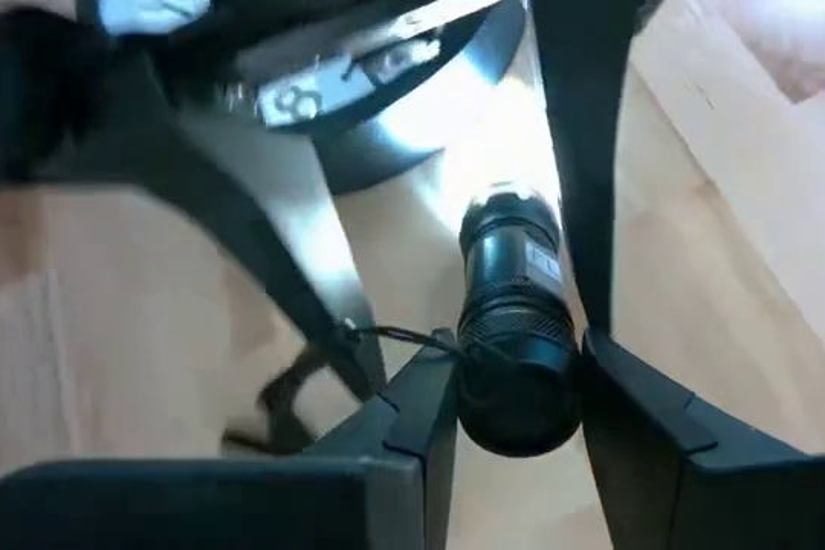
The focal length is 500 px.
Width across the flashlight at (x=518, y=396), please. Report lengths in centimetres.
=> 2.3 cm
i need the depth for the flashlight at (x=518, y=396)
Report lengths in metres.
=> 0.090 m
